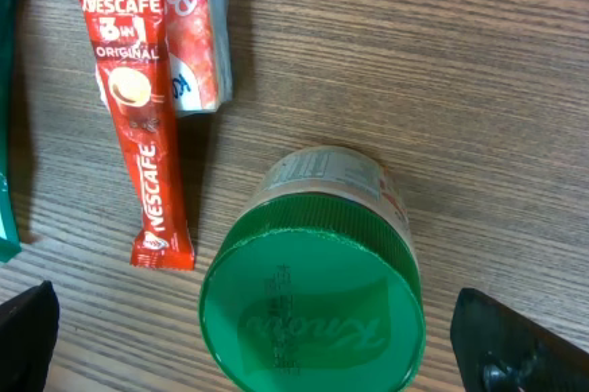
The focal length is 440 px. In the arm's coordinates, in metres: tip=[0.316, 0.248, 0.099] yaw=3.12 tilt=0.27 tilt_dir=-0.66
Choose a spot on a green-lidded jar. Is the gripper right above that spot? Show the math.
Green-lidded jar: at (310, 309)
Spot straight below the gripper: (275, 251)
Offset right in the picture: about 0.010 m
Offset up in the picture: about -0.017 m
Picture right, in the arm's axes = (cos(yaw), sin(yaw)) = (cos(3.12), sin(3.12)) = (-1.000, 0.022)
Picture up, in the arm's axes = (-sin(yaw), cos(yaw)) = (-0.022, -1.000)
Move = offset right * picture right + offset up * picture up = 0.010 * (-1.000, 0.022) + (-0.017) * (-0.022, -1.000) = (-0.010, 0.017) m
New position = tip + move = (0.316, 0.248) + (-0.010, 0.017) = (0.306, 0.265) m
Distance to move = sqrt((-0.010)^2 + 0.017^2) = 0.01972 m
Lined up (within 0.02 m)? 0.01972 < 0.02, so yes
